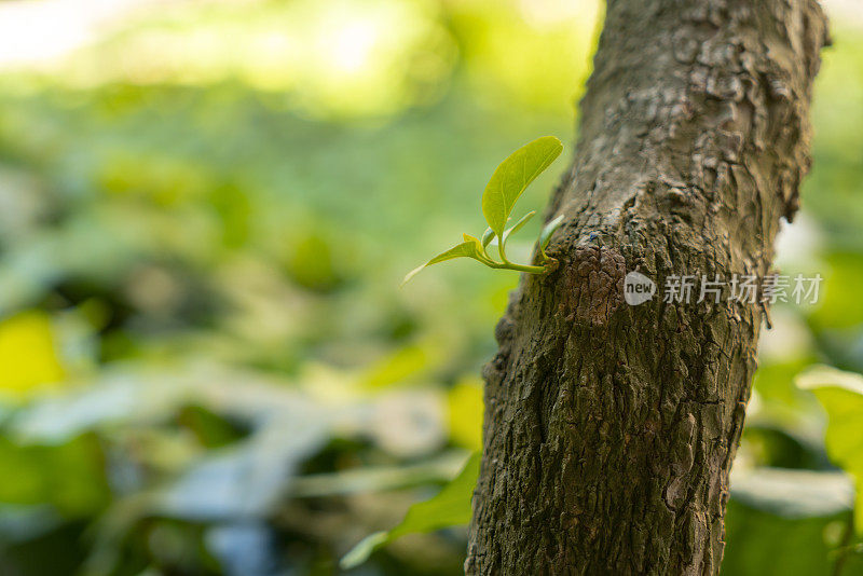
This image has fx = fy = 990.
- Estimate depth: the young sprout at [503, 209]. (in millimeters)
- Around 260 mm.
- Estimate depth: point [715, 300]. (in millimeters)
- Around 268 mm.
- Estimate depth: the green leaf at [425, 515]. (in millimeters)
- Around 345 mm.
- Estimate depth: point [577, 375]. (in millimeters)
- Around 261 mm.
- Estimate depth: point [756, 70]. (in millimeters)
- Around 299 mm.
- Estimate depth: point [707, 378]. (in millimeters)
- Around 266 mm.
